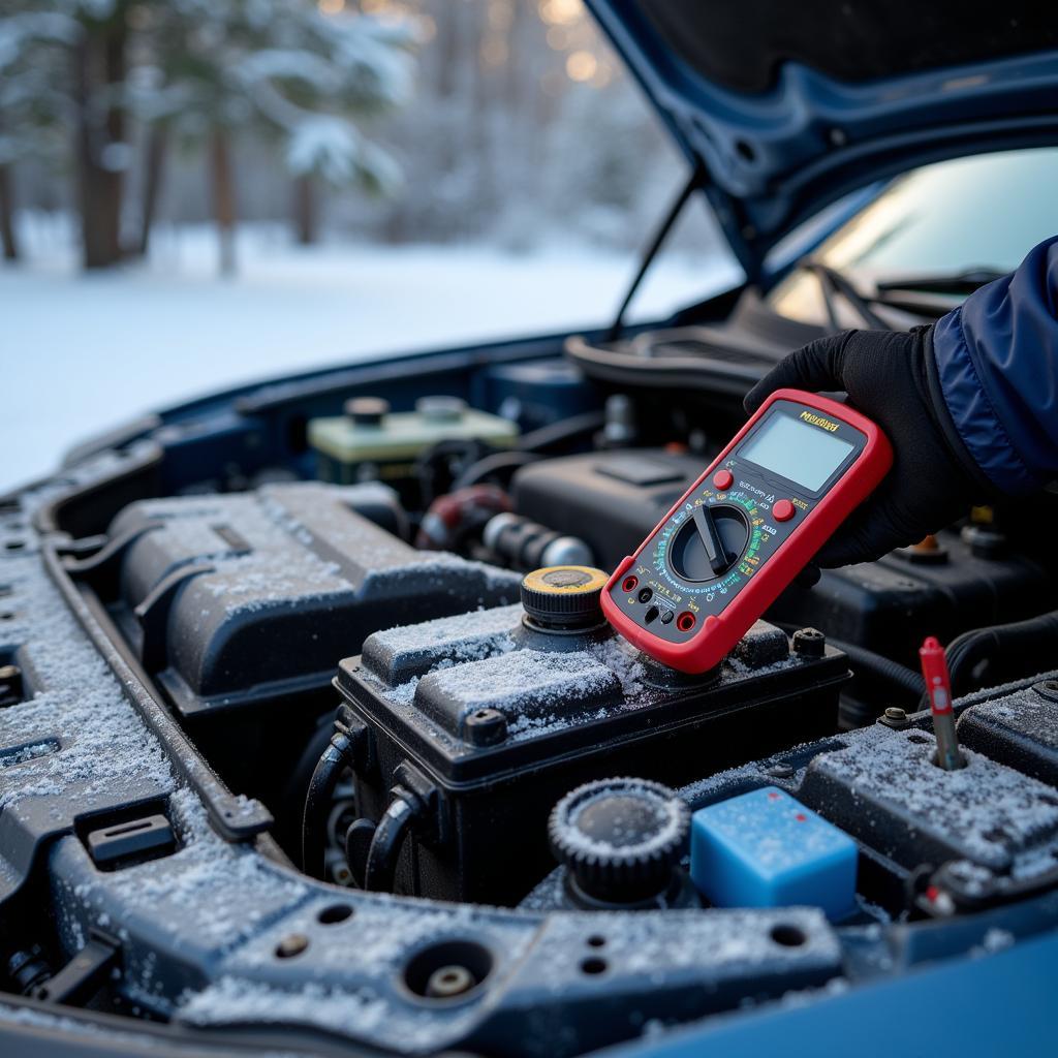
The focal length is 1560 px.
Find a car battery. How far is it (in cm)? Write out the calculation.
Pixel: (552, 728)
Edge pixels: (356, 766), (843, 664)
Size in pixels = √((843 - 356)² + (766 - 664)²) = 498 px
True size ≈ 24.4 cm
Distance = focal length · true size / size in pixels = 1560 · 24.4 / 498 = 76.4 cm
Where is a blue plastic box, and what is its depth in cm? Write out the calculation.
Pixel: (772, 853)
Edge pixels: (691, 835), (853, 875)
Size in pixels = √((853 - 691)² + (875 - 835)²) = 167 px
True size ≈ 7.4 cm
Distance = focal length · true size / size in pixels = 1560 · 7.4 / 167 = 69.1 cm
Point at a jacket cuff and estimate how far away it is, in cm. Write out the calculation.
Pixel: (975, 411)
Edge pixels: (935, 324), (1014, 494)
Size in pixels = √((1014 - 935)² + (494 - 324)²) = 187 px
True size ≈ 9.2 cm
Distance = focal length · true size / size in pixels = 1560 · 9.2 / 187 = 76.7 cm
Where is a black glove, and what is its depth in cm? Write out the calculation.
Pixel: (906, 425)
Edge pixels: (848, 332), (925, 534)
Size in pixels = √((925 - 848)² + (534 - 332)²) = 216 px
True size ≈ 11.0 cm
Distance = focal length · true size / size in pixels = 1560 · 11.0 / 216 = 79.4 cm
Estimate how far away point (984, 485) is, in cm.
77.9
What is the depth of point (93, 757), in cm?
81.0
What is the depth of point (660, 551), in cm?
81.7
